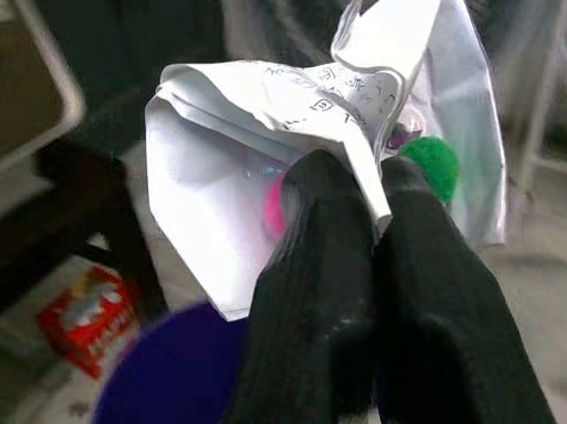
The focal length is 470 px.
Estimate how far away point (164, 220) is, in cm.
10.6
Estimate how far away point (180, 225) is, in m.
0.107
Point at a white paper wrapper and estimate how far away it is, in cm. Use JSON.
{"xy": [227, 124], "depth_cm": 10.3}
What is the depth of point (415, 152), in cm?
12.2
